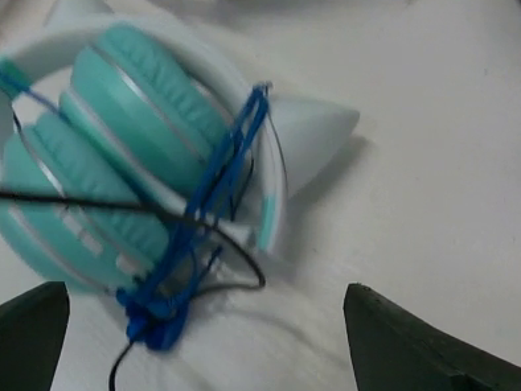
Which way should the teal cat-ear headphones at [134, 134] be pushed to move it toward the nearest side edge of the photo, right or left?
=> left
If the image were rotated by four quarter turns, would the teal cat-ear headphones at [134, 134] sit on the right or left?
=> left
